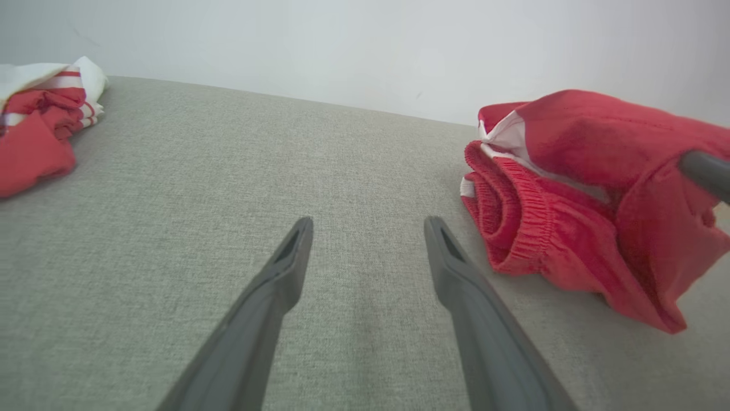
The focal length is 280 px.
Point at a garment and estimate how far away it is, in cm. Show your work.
Pixel: (576, 193)
Opposite edges: (573, 290), (623, 101)
Size in the image = √((623 − 573)² + (290 − 101)²) = 196 px
Actual size ≈ 11.7 cm
Distance = focal length × actual size ÷ size in the image = 280 × 11.7 ÷ 196 = 16.7 cm
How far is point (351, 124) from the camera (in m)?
0.34
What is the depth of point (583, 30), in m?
0.54
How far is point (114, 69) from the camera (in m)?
0.47
